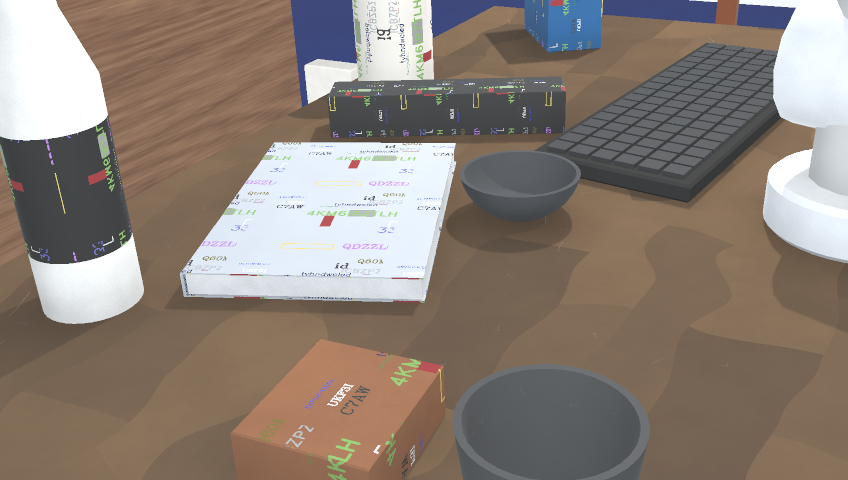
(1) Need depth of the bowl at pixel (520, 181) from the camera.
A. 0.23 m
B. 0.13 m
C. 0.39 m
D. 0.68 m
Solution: D
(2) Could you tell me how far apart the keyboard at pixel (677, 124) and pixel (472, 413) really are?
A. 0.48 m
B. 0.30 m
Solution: A
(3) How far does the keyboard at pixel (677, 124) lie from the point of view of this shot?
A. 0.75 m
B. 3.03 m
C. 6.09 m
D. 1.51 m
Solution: A
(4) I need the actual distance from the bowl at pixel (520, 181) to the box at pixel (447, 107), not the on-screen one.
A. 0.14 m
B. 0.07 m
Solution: A
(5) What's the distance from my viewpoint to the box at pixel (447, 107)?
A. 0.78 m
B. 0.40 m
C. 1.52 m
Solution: A
